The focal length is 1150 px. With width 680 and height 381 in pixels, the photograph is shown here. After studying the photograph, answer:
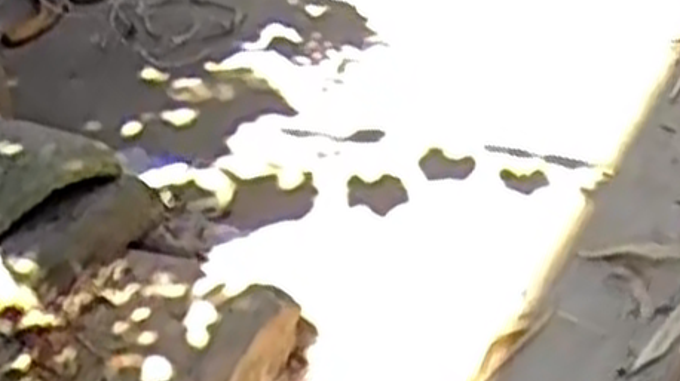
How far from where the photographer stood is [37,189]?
1501mm

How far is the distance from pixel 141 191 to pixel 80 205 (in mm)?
95

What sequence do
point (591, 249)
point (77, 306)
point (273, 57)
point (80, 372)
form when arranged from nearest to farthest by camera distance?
1. point (80, 372)
2. point (77, 306)
3. point (591, 249)
4. point (273, 57)

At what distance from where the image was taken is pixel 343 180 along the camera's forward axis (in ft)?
5.933

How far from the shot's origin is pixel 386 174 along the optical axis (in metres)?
1.822

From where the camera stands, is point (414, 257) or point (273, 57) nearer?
point (414, 257)

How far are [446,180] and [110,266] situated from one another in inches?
23.06

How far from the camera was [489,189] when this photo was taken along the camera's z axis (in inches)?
72.35

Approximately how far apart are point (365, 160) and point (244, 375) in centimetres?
58.1

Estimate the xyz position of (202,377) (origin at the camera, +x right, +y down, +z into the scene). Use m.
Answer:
(-0.156, 0.214, 1.322)

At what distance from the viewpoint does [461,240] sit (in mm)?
1691

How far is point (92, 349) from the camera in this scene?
1.347 metres

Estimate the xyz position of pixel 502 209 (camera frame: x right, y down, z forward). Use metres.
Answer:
(0.253, 0.030, 1.776)

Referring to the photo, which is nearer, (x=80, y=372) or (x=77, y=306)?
(x=80, y=372)

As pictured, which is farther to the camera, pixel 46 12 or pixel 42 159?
pixel 46 12

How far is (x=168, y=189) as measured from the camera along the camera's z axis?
178.3cm

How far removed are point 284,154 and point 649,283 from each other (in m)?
0.645

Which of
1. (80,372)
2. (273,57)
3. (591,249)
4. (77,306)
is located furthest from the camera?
(273,57)

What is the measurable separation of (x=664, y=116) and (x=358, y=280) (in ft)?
2.520

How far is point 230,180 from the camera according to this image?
182.1cm

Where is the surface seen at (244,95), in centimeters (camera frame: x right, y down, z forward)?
(-17.3, -17.3, 210.1)

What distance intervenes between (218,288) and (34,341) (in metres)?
0.228

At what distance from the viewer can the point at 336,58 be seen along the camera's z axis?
2208 millimetres
